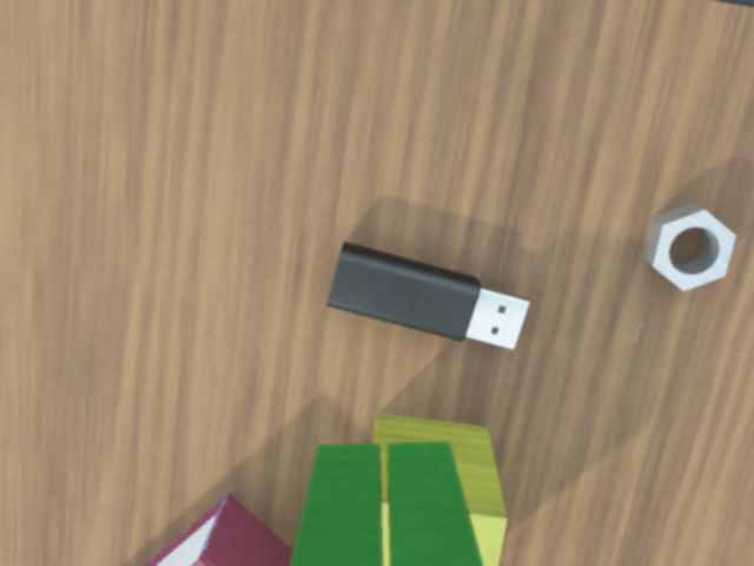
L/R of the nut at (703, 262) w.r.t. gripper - right
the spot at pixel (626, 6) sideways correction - 5.2 cm right
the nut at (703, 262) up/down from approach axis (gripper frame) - 1.6 cm up
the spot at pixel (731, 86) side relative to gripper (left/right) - right
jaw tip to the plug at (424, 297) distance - 6.6 cm
